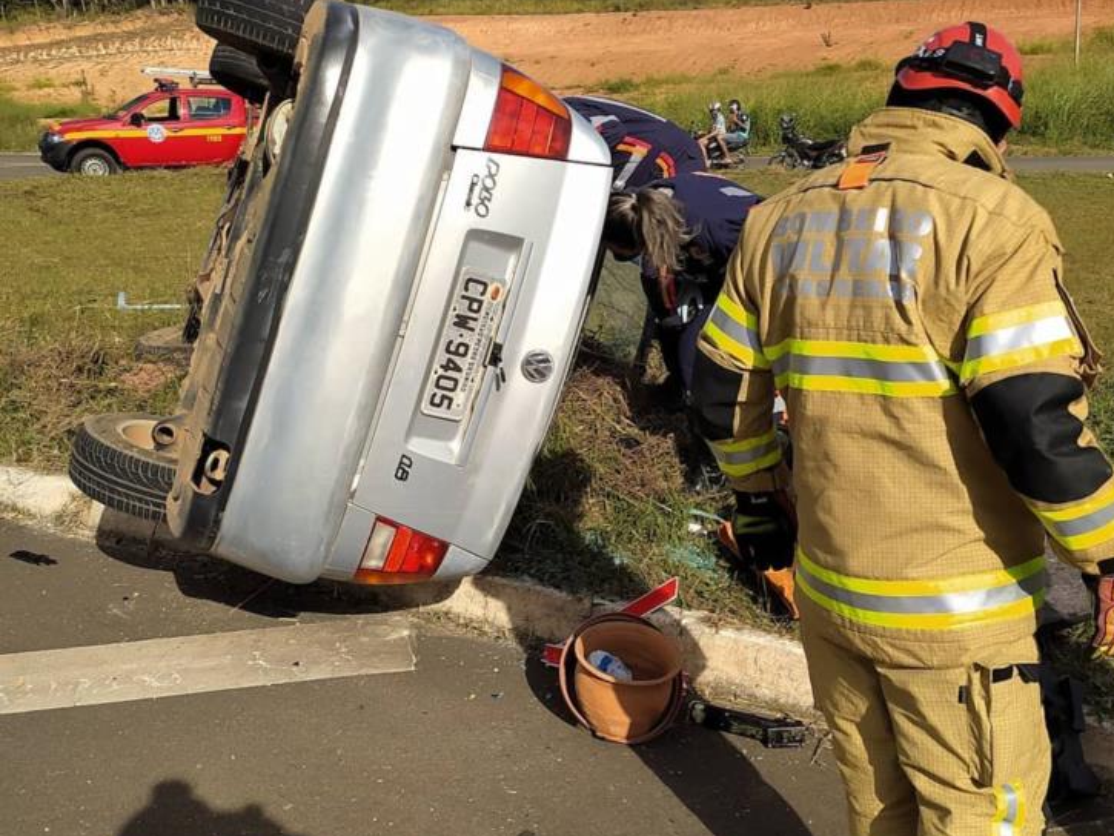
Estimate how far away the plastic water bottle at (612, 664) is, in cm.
345.1
